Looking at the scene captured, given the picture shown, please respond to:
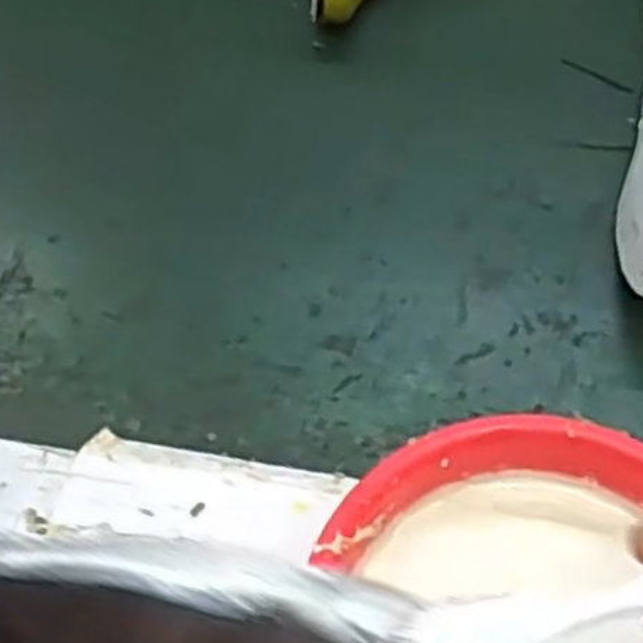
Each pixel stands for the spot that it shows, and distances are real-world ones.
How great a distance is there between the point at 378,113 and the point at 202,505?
36.6 centimetres

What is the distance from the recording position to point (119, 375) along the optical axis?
59.9 cm

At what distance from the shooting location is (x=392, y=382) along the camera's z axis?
1.916ft

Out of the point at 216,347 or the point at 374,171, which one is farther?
the point at 374,171

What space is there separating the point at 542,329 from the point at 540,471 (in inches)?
7.06

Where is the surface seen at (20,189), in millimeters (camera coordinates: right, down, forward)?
(-214, -94, 703)

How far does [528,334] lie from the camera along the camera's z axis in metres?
0.597

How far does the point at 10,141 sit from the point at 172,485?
348 millimetres

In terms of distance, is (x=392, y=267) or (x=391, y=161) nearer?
(x=392, y=267)

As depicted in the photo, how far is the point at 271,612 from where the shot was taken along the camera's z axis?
20.4 cm

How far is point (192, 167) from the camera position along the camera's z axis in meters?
0.714

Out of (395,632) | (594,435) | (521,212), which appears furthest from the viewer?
(521,212)

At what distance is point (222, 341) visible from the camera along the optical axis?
2.000 ft

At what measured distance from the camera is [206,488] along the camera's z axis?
50.6cm

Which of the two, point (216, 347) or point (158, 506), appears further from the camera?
point (216, 347)

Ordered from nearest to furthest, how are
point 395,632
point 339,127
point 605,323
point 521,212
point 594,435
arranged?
point 395,632 < point 594,435 < point 605,323 < point 521,212 < point 339,127

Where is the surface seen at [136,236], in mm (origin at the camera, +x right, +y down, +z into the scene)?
(-125, -58, 664)

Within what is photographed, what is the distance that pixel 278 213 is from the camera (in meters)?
0.677

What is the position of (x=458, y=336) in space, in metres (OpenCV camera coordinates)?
(0.085, 0.009, 0.600)

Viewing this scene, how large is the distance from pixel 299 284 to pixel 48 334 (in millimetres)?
161

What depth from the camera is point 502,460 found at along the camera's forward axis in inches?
17.21

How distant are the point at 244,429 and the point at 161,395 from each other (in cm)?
5.8

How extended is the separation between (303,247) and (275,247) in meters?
0.019
